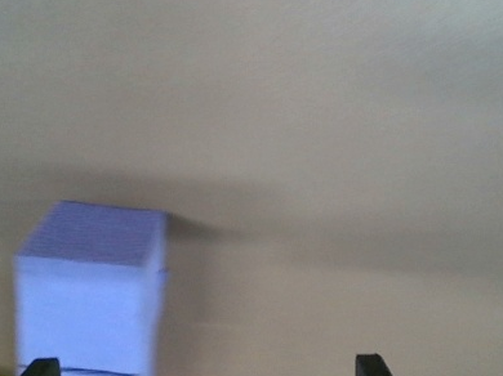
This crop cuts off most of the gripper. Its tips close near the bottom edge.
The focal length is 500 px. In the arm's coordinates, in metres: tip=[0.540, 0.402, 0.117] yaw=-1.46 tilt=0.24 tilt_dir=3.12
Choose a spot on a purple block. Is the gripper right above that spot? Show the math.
Purple block: at (89, 265)
Spot straight below the gripper: (227, 212)
Gap right in the image ≈ -0.058 m
Gap up in the image ≈ 0.000 m
Image right, in the arm's axes = (cos(yaw), sin(yaw)) = (cos(-1.46), sin(-1.46)) = (0.111, -0.994)
Image up, in the arm's axes = (-sin(yaw), cos(yaw)) = (0.994, 0.111)
Move = gap right × image right + gap up × image up = -0.058 × (0.111, -0.994) + 0.000 × (0.994, 0.111) = (-0.006, 0.058) m
New position = tip + move = (0.540, 0.402) + (-0.006, 0.058) = (0.534, 0.460) m
Distance to move = √((-0.006)² + 0.058²) = 0.058 m
Lined up (within 0.02 m)? 0.058 ≥ 0.02, so no
